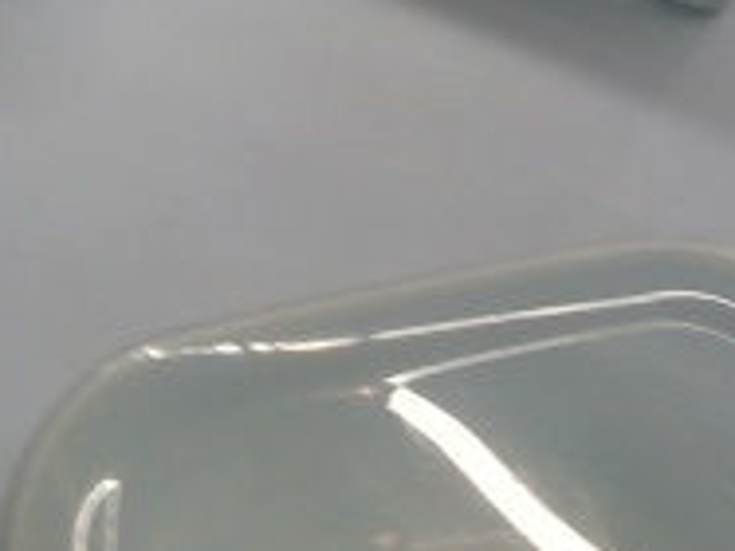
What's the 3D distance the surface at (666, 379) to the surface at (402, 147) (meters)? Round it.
0.08 m.
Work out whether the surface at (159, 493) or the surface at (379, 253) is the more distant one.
The surface at (379, 253).
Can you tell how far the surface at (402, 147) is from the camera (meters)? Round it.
0.22 m.
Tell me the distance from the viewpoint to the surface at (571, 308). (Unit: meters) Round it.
0.20 m.
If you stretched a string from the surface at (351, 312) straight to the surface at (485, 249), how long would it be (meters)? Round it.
0.04 m.
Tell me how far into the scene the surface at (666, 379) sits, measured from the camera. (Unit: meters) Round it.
0.20 m.
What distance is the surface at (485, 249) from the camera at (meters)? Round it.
0.21 m.
